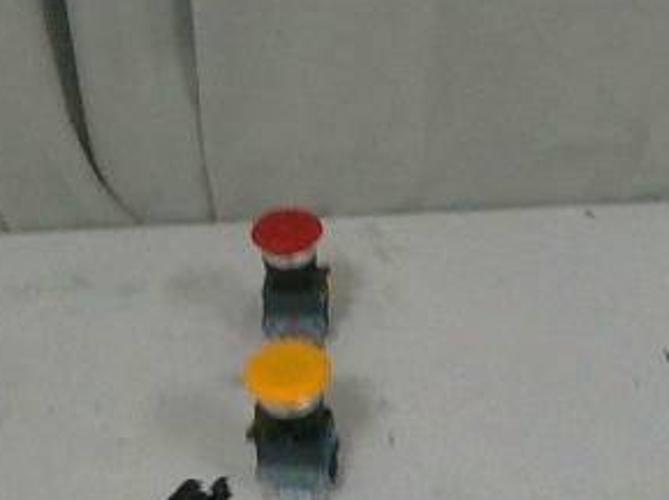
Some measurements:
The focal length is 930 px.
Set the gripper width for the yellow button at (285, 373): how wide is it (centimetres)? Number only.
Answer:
3.7
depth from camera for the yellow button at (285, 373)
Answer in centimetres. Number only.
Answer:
40.1
